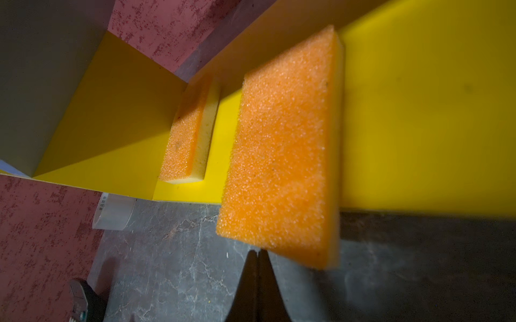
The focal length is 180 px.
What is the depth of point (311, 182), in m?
0.084
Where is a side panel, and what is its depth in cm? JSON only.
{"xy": [106, 133], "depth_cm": 23.4}
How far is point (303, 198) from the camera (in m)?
0.084
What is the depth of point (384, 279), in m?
0.078
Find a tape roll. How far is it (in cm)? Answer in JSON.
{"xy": [114, 211], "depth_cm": 33.6}
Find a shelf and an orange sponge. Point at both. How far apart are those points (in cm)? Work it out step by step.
Shelf: at (433, 83), depth ~ 7.7 cm
Orange sponge: at (282, 156), depth ~ 10.0 cm
Offset in the image plane ~ 6.7 cm
Depth offset = 10.0 - 7.7 = 2.3 cm
Distance = sqrt(offset in the image plane**2 + depth offset**2) = sqrt(6.7**2 + 2.3**2) = 7.1 cm
